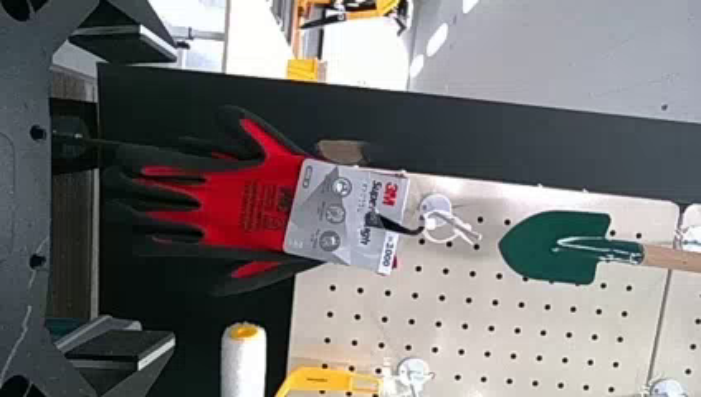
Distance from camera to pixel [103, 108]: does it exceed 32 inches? no
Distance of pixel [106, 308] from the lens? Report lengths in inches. I'd say 17.3 inches.
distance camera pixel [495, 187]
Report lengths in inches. Looks like 14.6 inches.
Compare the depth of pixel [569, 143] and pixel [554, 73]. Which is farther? The more distant is pixel [554, 73].
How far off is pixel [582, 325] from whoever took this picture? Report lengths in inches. Somewhere near 15.3 inches.
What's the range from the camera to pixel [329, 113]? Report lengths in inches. 16.3 inches from the camera.
